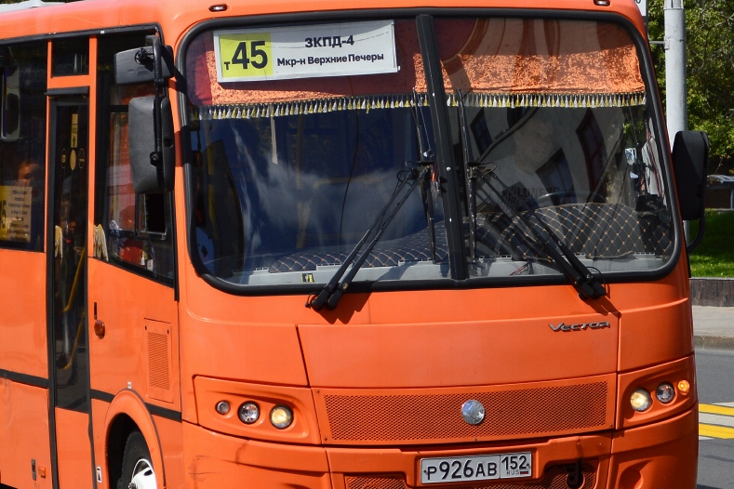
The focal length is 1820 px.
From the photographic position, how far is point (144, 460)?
295 inches

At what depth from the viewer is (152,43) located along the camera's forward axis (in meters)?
7.34

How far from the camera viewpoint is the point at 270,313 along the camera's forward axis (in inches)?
272

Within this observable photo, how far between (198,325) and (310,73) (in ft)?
3.68

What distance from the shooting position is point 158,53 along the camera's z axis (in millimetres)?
7170

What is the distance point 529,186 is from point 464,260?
45cm

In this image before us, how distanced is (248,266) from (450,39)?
1304 mm

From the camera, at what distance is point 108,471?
7.81 m

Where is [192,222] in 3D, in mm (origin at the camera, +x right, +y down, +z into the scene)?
(-677, -84, 7049)

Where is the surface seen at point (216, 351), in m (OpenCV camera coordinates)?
(-0.57, 0.41, 6.90)

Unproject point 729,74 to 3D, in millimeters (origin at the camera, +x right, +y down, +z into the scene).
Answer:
(7460, -3498, 37919)

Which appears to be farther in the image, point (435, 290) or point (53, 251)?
point (53, 251)

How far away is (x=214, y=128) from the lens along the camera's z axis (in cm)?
714

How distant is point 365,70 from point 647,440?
1851 mm

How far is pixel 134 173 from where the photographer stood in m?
7.19

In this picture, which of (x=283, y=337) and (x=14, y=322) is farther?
(x=14, y=322)

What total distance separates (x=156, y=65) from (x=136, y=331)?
112 centimetres

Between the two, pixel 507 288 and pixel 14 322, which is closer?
pixel 507 288

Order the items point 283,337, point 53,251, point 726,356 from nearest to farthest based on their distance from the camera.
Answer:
point 283,337, point 53,251, point 726,356

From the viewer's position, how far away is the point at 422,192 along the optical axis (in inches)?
283

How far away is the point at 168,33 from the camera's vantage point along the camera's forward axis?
23.8ft

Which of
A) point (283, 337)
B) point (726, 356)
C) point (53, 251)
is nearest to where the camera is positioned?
point (283, 337)

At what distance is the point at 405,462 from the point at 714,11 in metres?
31.5
